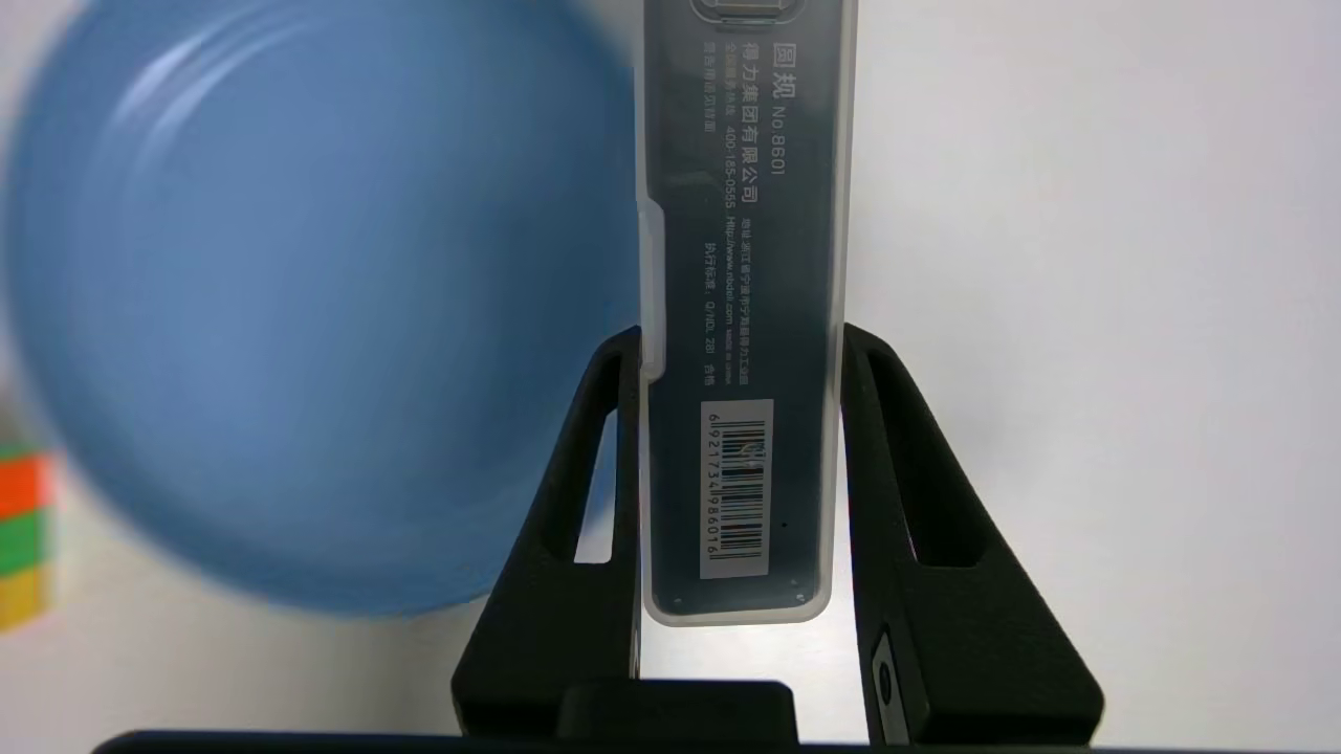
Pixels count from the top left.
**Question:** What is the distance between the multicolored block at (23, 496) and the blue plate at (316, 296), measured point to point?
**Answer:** 4.4 inches.

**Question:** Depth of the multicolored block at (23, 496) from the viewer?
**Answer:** 8.4 inches.

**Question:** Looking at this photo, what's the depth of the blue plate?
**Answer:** 8.5 inches.

